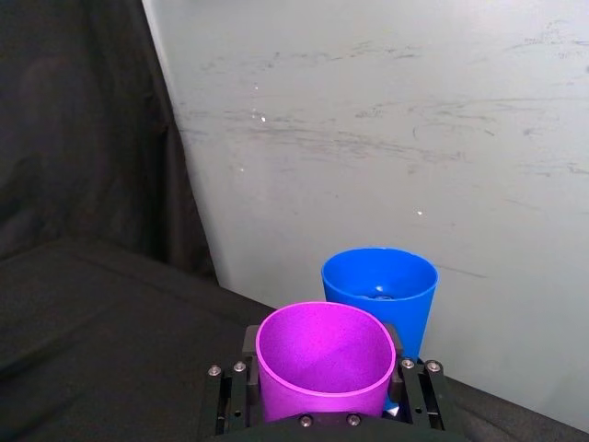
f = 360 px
<question>The blue cup at <381, 288> or the purple cup at <324, 360>: which one is farther away from the camera? Answer in a sentence.</question>
<answer>It's the blue cup.</answer>
<question>How far is point <319, 253> from me, looking through this camera, in centimetres? Answer in a sentence.</question>
<answer>That's 77.2 cm.</answer>
<question>What distance separates point <207, 284> from the camera, in centimetres? Tell me briefly.</question>
<answer>53.1 cm, roughly.</answer>
<question>Depth estimate for point <451, 22>, please. [centimetres] Tell me briefly.</question>
<answer>Maybe 45.9 cm.</answer>
